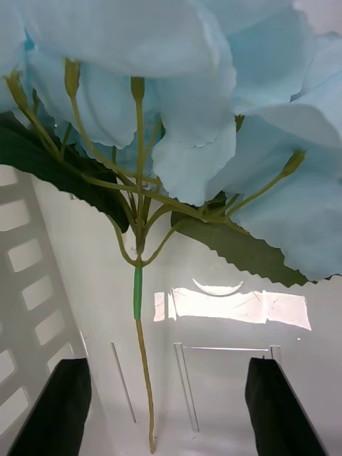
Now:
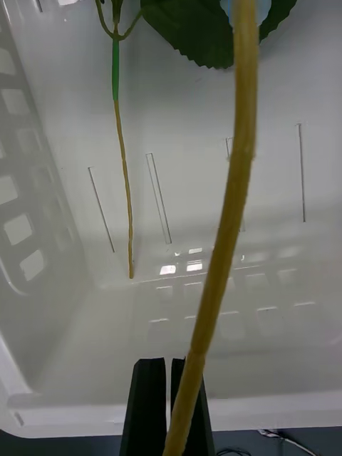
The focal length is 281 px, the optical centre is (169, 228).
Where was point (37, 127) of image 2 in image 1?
[61, 304]
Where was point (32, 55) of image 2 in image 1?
[61, 236]
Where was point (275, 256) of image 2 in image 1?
out of view
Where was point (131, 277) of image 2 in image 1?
[152, 451]
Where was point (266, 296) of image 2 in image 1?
out of view
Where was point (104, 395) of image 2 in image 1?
out of view
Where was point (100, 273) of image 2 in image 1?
[120, 438]
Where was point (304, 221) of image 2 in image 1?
out of view
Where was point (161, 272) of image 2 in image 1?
out of view
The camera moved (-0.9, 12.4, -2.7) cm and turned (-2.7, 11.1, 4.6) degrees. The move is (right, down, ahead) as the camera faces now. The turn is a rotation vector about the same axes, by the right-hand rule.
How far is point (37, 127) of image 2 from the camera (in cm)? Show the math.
Match in image 1: (61, 304)
Lens distortion: small
Without the rotation = (61, 304) rotated by (2.7, -11.1, -4.6) degrees = (1, 308)
Parallax in y = 308 - 127 = 181 px
Pixels from centre = 308 - 228 = 80 px
Depth = (focal length * move down - pixels from centre * move ahead) / parallax = (281 * 12.4 - 80 * (-2.7)) / 181 = (3484.4 - (-216)) / 181 = 3700.4 / 181 = 20.4 cm
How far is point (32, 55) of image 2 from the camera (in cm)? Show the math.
Match in image 1: (61, 236)
Lens distortion: small
Without the rotation = (61, 236) rotated by (2.7, -11.1, -4.6) degrees = (-7, 235)
Parallax in y = 235 - 55 = 180 px
Pixels from centre = 235 - 228 = 7 px
Depth = (focal length * move down - pixels from centre * move ahead) / parallax = (281 * 12.4 - 7 * (-2.7)) / 180 = (3484.4 - (-18.9)) / 180 = 3503.3 / 180 = 19.5 cm
